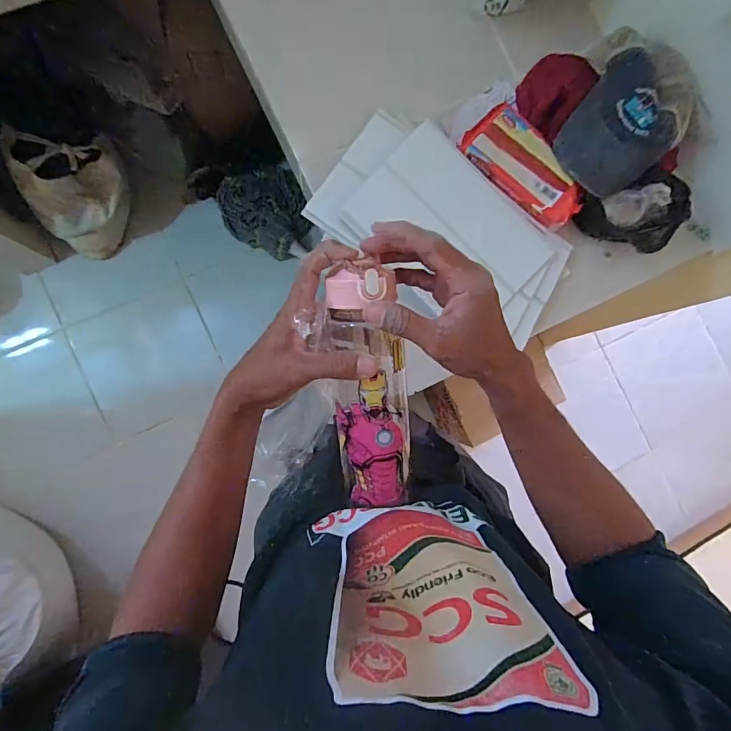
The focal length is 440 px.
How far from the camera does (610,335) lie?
1500 mm

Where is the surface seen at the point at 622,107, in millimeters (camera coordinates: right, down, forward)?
(363, -364, 625)

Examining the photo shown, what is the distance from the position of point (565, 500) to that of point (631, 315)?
2.401 feet

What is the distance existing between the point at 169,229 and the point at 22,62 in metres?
0.486

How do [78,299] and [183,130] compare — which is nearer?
[183,130]

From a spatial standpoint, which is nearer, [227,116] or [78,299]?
[227,116]

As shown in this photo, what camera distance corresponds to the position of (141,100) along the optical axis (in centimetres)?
115.7

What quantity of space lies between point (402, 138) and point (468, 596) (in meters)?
0.633

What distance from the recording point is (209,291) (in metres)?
1.478

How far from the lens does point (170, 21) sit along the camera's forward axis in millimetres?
1055

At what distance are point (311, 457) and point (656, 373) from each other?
1.399 m

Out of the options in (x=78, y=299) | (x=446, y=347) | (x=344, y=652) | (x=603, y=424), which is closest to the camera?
(x=344, y=652)

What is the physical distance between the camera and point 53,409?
58.90 inches

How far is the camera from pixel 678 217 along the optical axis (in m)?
0.665

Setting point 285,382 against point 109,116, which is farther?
point 109,116

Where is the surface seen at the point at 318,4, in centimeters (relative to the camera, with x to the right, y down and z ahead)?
(-7.0, -53.4, 65.5)

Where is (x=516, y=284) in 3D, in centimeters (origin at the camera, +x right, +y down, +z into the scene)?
(23.0, -12.4, 67.8)

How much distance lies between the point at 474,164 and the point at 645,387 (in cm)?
117.6

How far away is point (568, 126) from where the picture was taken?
667 millimetres

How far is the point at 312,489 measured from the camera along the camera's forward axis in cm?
55.2

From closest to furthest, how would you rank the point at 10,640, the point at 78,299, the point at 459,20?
the point at 459,20 → the point at 10,640 → the point at 78,299

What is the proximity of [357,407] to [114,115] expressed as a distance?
1218mm

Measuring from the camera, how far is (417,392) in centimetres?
68.1
